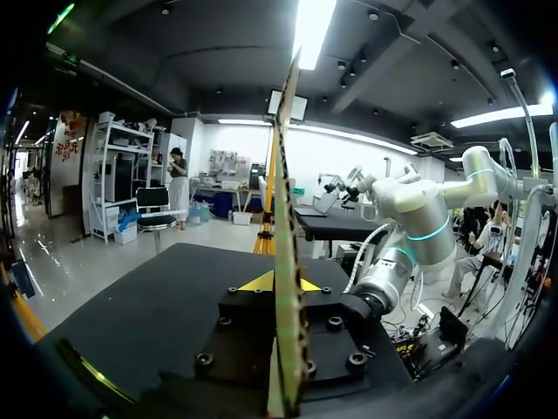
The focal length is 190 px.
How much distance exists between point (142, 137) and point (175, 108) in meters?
1.726

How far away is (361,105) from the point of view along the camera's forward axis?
410.8 centimetres

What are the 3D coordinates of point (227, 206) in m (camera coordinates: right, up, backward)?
(-1.300, -0.042, -4.371)

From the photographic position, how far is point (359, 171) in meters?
2.183

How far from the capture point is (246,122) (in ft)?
15.393

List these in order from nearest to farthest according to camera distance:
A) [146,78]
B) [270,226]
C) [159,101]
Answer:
[270,226]
[146,78]
[159,101]

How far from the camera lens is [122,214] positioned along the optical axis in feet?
7.162

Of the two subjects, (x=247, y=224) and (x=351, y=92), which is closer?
(x=351, y=92)

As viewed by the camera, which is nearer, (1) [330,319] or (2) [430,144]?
(1) [330,319]

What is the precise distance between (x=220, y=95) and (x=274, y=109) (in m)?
4.144

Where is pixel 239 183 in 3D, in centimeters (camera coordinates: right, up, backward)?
(-101.9, 52.0, -447.7)

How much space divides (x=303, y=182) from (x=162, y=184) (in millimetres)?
3398

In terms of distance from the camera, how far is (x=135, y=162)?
9.155 feet

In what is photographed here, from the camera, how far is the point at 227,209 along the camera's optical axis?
4381mm

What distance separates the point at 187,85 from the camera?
3.598m

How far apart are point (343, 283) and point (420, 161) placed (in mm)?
6436

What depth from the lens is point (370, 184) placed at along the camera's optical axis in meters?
1.359

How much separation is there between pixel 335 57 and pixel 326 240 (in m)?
3.106

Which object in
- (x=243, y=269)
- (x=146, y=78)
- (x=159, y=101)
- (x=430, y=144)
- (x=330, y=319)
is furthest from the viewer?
(x=430, y=144)

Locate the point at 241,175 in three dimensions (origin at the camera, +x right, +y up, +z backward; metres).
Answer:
(-1.034, 0.757, -4.732)

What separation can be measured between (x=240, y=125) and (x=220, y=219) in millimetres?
2627

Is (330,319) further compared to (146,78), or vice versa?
(146,78)

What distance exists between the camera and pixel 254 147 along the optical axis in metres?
4.739
